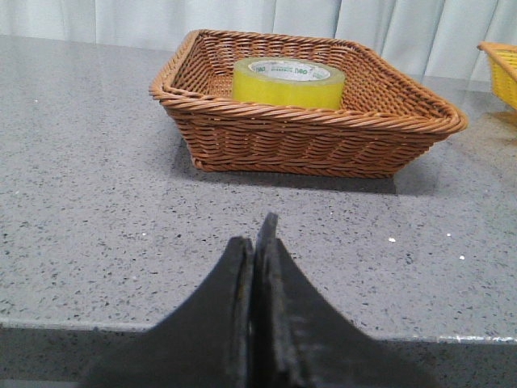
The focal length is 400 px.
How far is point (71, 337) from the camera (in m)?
0.18
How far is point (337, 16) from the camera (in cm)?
71.7
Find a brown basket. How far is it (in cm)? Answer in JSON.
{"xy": [390, 119], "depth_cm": 27.8}
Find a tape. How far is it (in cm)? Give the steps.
Location: (268, 80)
Edge pixels: (233, 76), (343, 86)
Apparent size = √((343 - 233)² + (86 - 76)²) = 110 px
Physical size ≈ 10.4 cm
Depth = focal length × physical size / apparent size = 400 × 10.4 / 110 = 37.8 cm
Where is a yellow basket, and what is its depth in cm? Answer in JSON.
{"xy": [503, 78], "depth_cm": 54.7}
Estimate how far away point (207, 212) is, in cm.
26.9
